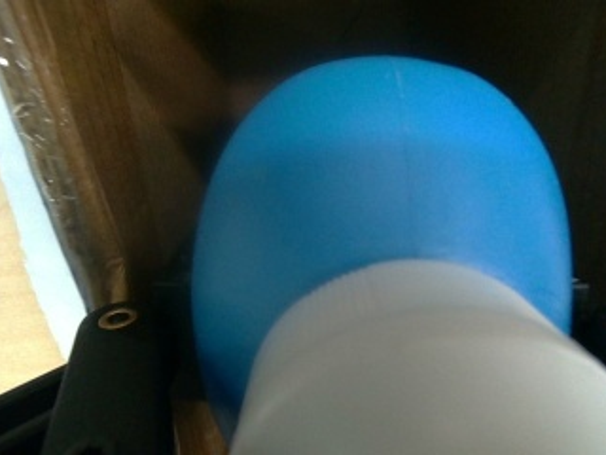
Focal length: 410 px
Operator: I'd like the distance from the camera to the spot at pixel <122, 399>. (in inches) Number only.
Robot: 2.6
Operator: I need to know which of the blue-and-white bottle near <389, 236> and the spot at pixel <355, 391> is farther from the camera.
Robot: blue-and-white bottle near <389, 236>
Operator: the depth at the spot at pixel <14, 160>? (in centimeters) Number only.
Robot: 22.3
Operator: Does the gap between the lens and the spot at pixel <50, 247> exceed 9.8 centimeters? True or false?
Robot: true
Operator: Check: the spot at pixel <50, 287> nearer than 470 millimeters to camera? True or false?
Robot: true
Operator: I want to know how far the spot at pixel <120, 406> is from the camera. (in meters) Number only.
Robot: 0.064
